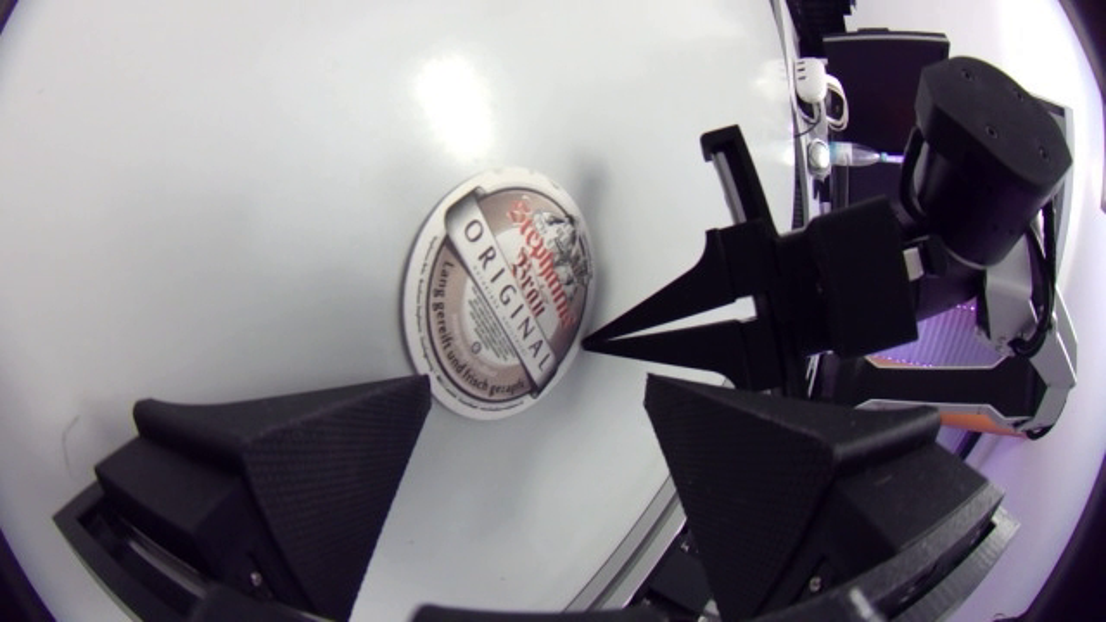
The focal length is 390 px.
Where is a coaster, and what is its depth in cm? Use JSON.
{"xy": [493, 285], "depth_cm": 14.2}
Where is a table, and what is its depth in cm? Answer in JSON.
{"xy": [261, 158], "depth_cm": 8.3}
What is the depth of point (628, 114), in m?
0.201
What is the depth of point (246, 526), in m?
0.037
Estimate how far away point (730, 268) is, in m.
0.142
